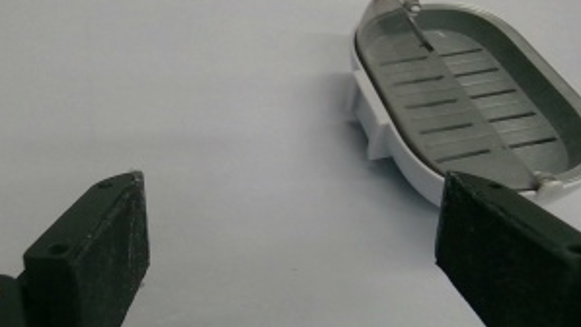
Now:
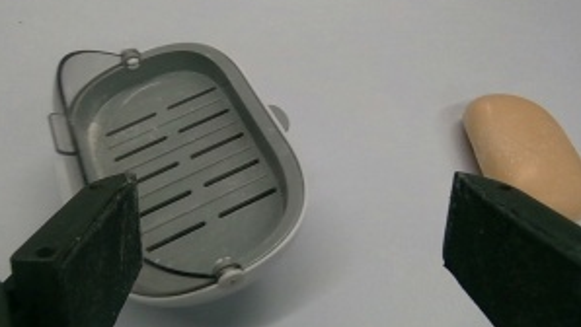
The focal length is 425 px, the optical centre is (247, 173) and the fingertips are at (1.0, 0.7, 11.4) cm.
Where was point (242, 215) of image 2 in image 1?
[526, 152]
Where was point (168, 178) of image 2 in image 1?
[449, 109]
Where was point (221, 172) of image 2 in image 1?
[499, 115]
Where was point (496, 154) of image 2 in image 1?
out of view
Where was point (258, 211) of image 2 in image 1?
[542, 151]
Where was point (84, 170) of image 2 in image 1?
[378, 87]
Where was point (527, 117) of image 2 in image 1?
out of view
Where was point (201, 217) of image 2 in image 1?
[486, 145]
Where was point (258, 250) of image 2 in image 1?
[569, 173]
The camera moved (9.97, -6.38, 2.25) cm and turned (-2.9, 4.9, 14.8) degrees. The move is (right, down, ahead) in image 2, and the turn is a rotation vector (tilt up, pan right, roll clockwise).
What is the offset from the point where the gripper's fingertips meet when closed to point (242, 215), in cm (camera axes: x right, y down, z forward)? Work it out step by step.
Same point in image 1: (526, 152)
Lens distortion: small
With the camera's turn undone = (526, 152) rotated by (2.9, -4.9, -14.8) degrees = (462, 69)
Parallax in x = 462 - 242 = 220 px
Pixels from centre = 462 - 247 = 215 px
Depth = (focal length · move right - pixels from centre · move ahead) / parallax = (425 · 9.97 - 215 · 2.25) / 220 = (4237.25 - 483.75) / 220 = 3753.5 / 220 = 17.1 cm
Right of the camera = (x - centre x) · depth / focal length = (242 - 247) · 17.1 / 425 = -0.2 cm
Down from the camera = (y - centre y) · depth / focal length = (215 - 173) · 17.1 / 425 = 1.7 cm
Offset = (right, down, depth) - fingertips = (-0.2, 1.7, 17.1) - (1.0, 0.7, 11.4) = (-1.2, 1.0, 5.7) cm
Between the fingers? no
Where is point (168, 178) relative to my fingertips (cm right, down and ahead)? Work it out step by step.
Same point in image 1: (449, 109)
Lens distortion: small
With the camera's turn undone = (449, 109) rotated by (2.9, -4.9, -14.8) degrees = (384, 46)
Parallax in x = 384 - 168 = 216 px
Pixels from centre = 384 - 247 = 137 px
Depth = (focal length · move right - pixels from centre · move ahead) / parallax = (425 · 9.97 - 137 · 2.25) / 216 = (4237.25 - 308.25) / 216 = 3929 / 216 = 18.2 cm
Right of the camera = (x - centre x) · depth / focal length = (168 - 247) · 18.2 / 425 = -3.4 cm
Down from the camera = (y - centre y) · depth / focal length = (178 - 173) · 18.2 / 425 = 0.2 cm
Offset = (right, down, depth) - fingertips = (-3.4, 0.2, 18.2) - (1.0, 0.7, 11.4) = (-4.4, -0.5, 6.8) cm
Between the fingers? no
